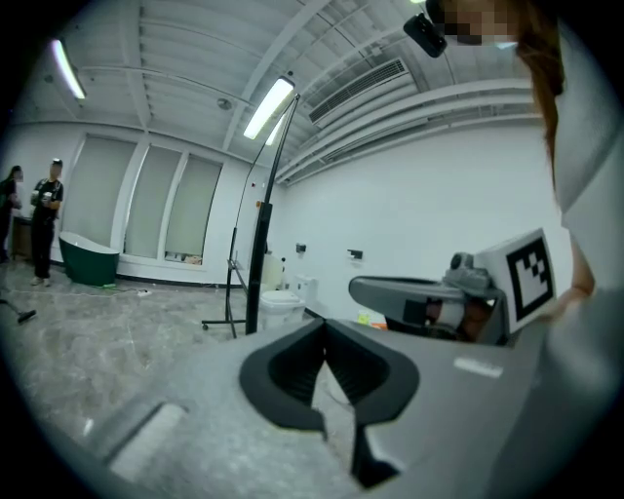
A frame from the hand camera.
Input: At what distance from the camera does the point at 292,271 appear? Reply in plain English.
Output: The camera is separated from the point at 292,271 by 2.51 meters.
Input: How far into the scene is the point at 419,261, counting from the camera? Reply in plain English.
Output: Measured from the camera, the point at 419,261 is 1.14 meters away.
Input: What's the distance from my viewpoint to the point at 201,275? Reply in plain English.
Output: From the viewpoint of this photo, the point at 201,275 is 2.21 meters away.
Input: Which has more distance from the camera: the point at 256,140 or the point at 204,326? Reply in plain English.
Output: Of the two, the point at 204,326 and the point at 256,140, the farther is the point at 256,140.
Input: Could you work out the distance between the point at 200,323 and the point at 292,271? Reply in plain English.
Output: Measured in 3D, the distance from the point at 200,323 to the point at 292,271 is 1.58 meters.
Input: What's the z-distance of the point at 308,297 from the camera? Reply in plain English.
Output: From the look of it, the point at 308,297 is 1.62 meters from the camera.
